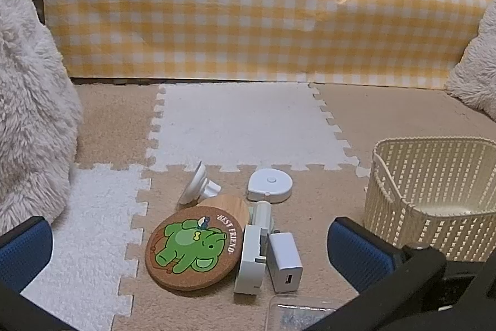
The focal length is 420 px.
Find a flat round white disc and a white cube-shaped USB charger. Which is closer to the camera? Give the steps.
Flat round white disc: at (269, 183), depth: about 49.6 cm
White cube-shaped USB charger: at (284, 261), depth: about 35.9 cm
Compare the depths: 35.9 < 49.6
Answer: white cube-shaped USB charger
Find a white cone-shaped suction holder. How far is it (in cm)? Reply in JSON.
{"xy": [199, 185], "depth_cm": 46.7}
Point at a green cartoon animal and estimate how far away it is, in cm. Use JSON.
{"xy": [197, 247], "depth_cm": 39.5}
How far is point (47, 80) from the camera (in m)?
0.466
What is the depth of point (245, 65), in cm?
79.8
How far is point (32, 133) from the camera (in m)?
0.413
